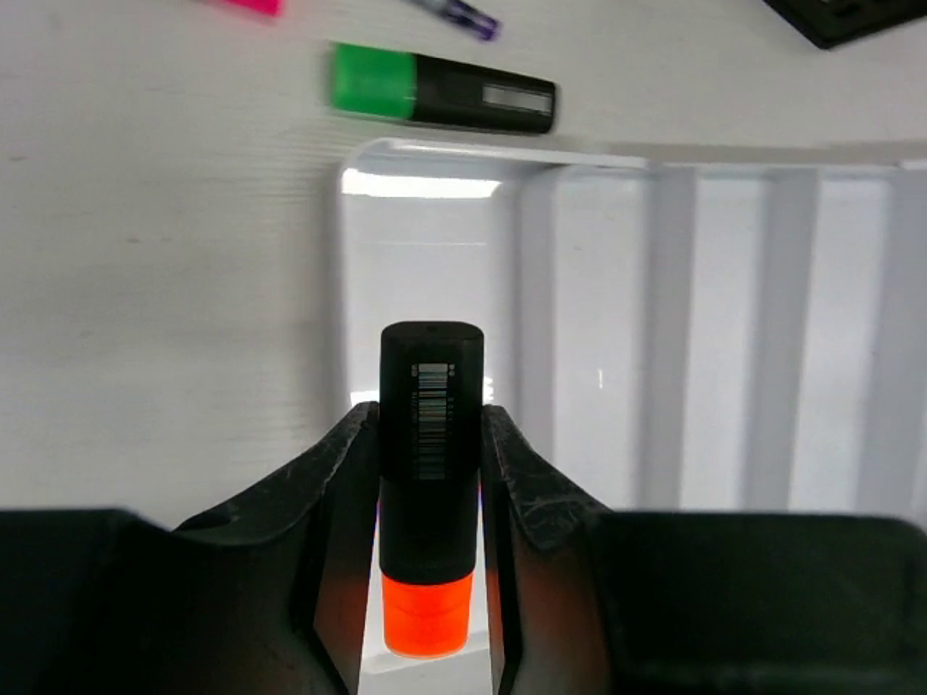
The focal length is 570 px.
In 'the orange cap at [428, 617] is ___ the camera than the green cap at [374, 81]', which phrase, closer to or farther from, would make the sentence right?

Closer to.

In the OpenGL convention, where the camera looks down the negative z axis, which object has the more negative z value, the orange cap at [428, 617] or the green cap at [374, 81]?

The green cap.

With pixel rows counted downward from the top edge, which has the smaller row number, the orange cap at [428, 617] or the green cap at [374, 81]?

The green cap.

